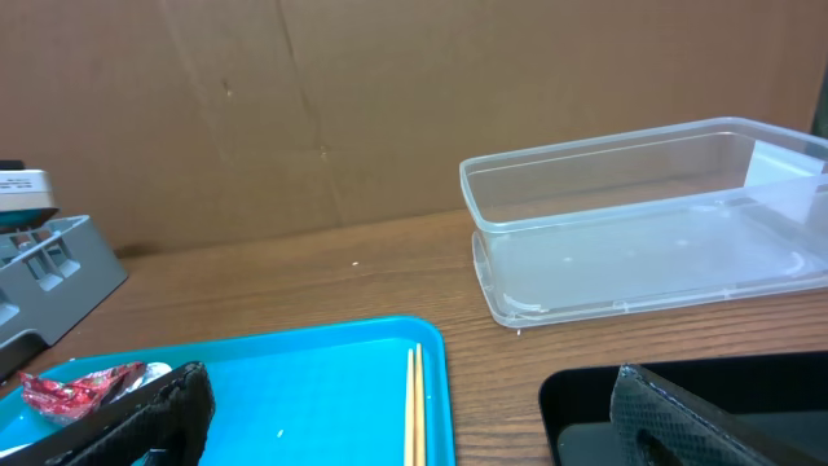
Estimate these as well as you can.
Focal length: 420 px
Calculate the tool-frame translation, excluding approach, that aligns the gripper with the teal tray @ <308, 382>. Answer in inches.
3.5 in to the left, then 7.6 in down
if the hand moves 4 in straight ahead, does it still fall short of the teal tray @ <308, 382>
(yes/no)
Yes
